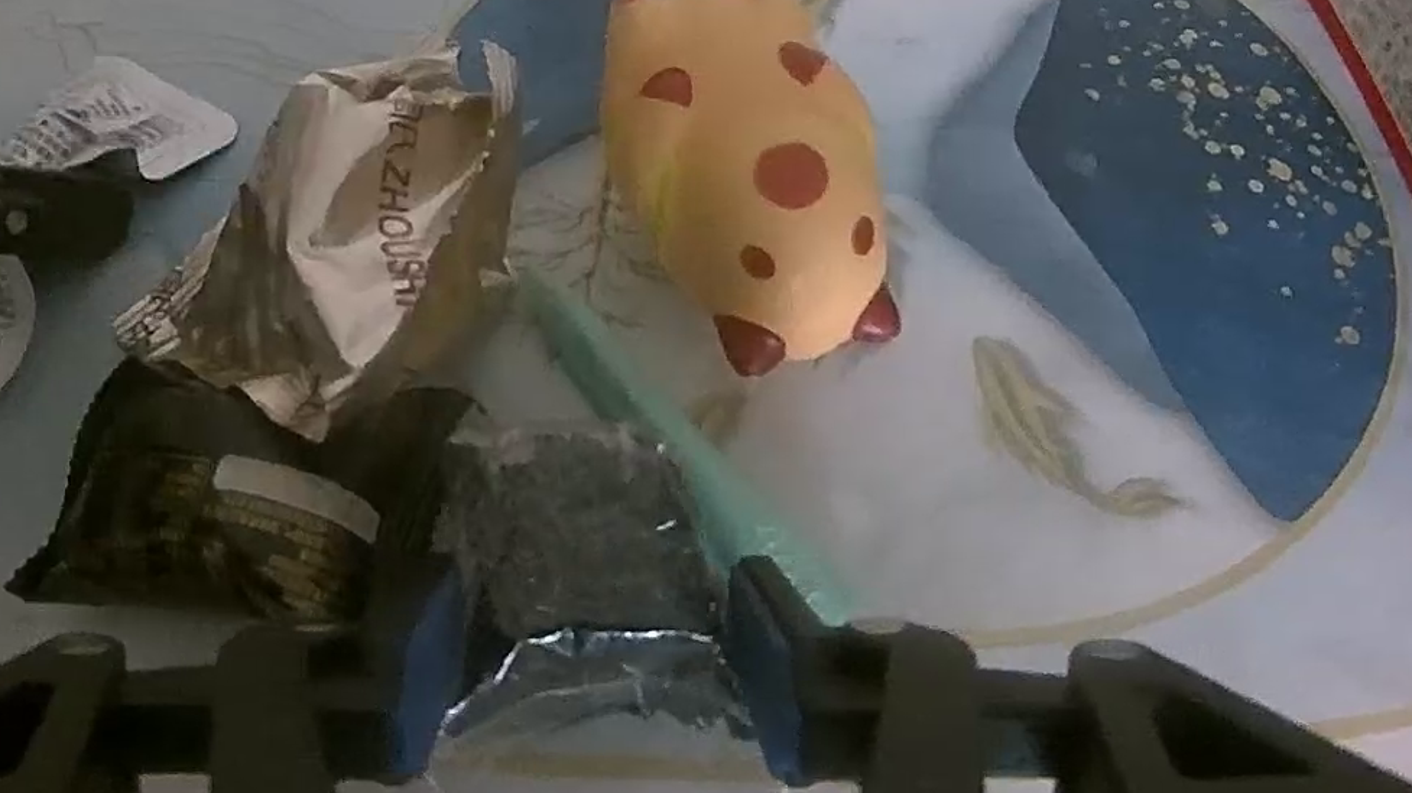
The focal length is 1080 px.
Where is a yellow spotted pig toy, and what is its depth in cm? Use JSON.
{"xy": [755, 192], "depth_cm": 17.4}
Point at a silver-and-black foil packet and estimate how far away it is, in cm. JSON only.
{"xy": [584, 579], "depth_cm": 13.5}
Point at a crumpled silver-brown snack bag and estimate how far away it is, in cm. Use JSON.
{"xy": [367, 233], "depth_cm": 17.6}
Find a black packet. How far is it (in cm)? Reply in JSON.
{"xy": [220, 497], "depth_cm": 16.5}
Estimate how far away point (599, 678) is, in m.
0.13
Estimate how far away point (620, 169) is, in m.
0.20
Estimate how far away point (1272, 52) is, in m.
0.26
